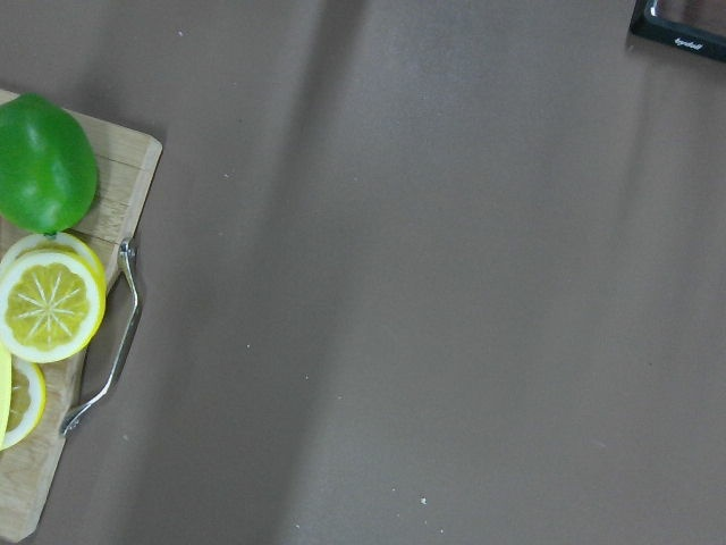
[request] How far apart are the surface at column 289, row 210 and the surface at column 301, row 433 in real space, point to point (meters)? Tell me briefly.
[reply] Straight line: 0.133m.
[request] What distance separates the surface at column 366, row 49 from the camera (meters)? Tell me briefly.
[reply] About 0.321m.
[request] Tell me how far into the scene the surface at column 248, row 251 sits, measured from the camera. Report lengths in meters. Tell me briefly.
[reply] Depth: 0.315m.
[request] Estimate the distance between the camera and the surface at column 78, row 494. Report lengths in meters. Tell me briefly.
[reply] Its depth is about 0.308m.
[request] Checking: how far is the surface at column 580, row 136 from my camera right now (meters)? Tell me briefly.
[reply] About 0.318m from the camera.
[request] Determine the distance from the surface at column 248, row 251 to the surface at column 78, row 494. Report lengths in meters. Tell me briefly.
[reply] I get 0.174m.
